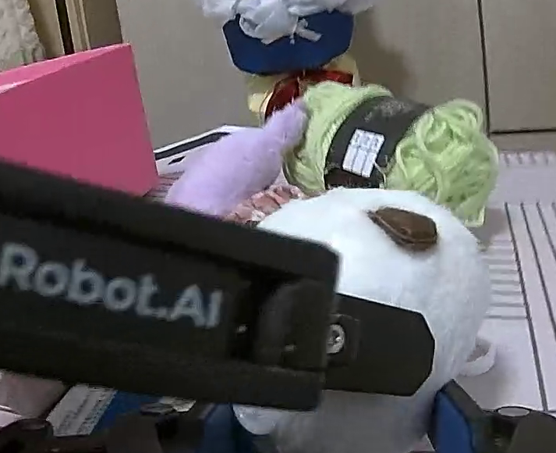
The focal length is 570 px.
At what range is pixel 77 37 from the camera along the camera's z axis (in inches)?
49.71

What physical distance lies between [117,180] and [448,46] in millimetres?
779

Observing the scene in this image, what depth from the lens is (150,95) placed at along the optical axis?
3.796ft

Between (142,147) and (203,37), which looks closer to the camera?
(142,147)

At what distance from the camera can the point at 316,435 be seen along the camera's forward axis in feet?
0.401

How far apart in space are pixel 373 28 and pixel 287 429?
0.981 meters

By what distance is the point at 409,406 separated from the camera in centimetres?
12.3

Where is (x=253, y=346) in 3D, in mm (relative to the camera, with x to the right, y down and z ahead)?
(-3, 12, 59)

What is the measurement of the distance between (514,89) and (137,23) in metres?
0.741

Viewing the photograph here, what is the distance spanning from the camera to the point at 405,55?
1.005 metres

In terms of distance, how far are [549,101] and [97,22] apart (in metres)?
1.019

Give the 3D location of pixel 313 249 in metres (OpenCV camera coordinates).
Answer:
(0.004, 0.002, 0.061)

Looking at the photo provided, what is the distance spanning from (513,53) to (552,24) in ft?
0.303

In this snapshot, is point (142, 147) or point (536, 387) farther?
point (142, 147)

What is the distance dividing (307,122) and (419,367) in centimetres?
22.1

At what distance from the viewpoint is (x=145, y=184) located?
1.388 feet

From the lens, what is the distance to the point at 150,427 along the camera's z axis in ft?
0.311

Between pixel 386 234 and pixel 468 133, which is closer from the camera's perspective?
pixel 386 234

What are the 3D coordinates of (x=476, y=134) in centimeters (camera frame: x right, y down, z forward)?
(9.2, -4.4, 26.0)

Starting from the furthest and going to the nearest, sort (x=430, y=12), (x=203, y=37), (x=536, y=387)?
(x=203, y=37)
(x=430, y=12)
(x=536, y=387)

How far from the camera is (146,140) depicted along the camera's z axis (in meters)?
0.425

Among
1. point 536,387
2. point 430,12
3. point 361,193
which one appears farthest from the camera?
point 430,12

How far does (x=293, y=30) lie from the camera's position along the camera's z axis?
0.784 metres
